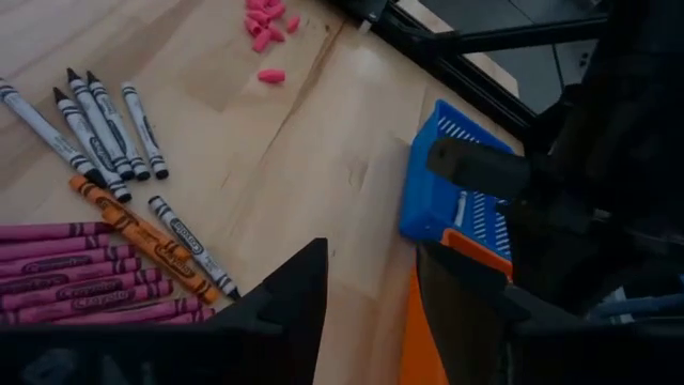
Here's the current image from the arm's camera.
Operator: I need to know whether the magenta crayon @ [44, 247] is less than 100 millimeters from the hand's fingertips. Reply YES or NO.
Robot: NO
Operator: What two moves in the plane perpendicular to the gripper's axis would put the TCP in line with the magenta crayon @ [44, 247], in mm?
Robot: 171 left, then 34 down
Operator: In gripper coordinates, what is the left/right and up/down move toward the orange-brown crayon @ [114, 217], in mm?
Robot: 146 left, then 26 down
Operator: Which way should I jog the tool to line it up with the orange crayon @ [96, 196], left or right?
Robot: left
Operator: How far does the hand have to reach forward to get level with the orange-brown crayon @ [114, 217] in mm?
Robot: 89
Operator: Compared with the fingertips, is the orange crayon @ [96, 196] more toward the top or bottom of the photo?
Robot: top
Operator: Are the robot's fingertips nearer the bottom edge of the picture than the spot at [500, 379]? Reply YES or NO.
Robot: NO
